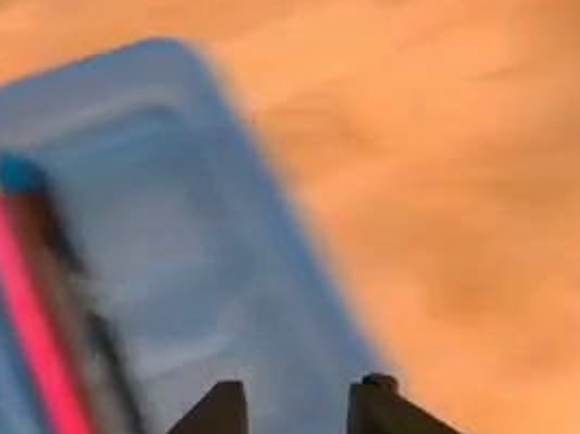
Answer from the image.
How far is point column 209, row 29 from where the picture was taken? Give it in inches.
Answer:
15.5 in or so.
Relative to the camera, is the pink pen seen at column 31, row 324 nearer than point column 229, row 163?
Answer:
Yes
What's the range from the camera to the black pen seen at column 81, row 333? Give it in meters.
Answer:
0.306 m from the camera.
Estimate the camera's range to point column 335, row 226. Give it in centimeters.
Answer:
The depth is 35.7 cm.
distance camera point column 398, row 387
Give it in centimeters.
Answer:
Estimated at 32.8 cm.
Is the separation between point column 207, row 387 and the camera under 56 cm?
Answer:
Yes
